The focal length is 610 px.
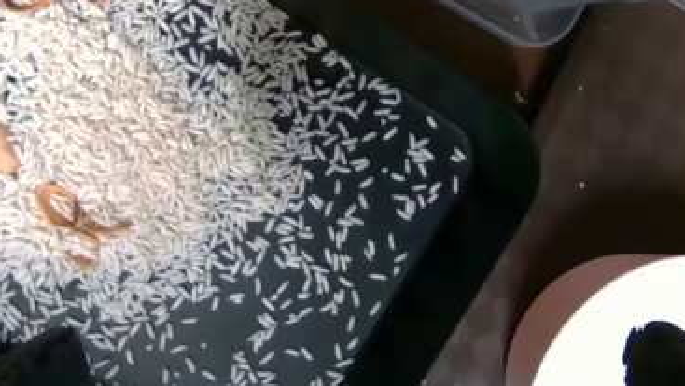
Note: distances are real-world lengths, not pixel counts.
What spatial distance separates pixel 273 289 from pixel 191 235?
0.125ft

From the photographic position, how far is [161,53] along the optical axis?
221mm

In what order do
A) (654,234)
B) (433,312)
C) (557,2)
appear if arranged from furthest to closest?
(654,234) > (433,312) > (557,2)

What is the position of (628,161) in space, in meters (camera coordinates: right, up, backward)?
(0.121, 0.014, -0.254)

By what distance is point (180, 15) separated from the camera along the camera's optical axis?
0.220m

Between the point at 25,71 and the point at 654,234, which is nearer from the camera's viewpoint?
the point at 25,71

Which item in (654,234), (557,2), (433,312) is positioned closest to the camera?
(557,2)

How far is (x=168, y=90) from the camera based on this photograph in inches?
8.80

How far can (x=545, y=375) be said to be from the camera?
0.854 ft

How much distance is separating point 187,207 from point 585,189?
0.531 feet

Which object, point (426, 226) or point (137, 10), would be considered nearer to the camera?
point (137, 10)

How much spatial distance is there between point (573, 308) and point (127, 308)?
166mm

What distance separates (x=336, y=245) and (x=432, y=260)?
38mm

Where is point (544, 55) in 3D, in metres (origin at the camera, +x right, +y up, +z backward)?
(0.082, 0.056, -0.242)

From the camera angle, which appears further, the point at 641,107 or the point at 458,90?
the point at 641,107

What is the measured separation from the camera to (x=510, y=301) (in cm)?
25.6

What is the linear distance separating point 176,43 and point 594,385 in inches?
8.79

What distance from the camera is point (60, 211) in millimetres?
225

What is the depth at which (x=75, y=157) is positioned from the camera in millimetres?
223

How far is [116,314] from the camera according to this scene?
23.5cm

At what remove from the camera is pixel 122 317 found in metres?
0.235

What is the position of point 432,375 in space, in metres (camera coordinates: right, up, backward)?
(0.037, -0.075, -0.256)

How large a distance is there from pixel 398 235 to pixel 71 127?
13.0 cm
